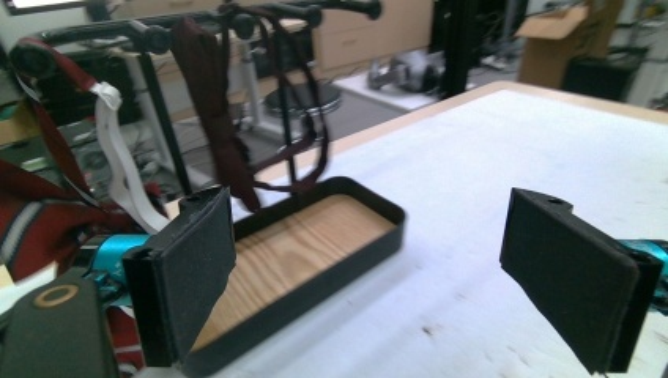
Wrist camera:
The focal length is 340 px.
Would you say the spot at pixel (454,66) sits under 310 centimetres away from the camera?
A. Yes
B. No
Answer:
A
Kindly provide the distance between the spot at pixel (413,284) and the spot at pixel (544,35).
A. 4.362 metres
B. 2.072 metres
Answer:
B
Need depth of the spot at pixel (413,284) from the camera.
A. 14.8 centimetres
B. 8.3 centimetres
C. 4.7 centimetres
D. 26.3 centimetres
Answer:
D
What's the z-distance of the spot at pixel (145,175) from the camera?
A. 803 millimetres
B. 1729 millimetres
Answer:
B
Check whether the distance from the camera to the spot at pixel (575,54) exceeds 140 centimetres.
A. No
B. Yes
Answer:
B
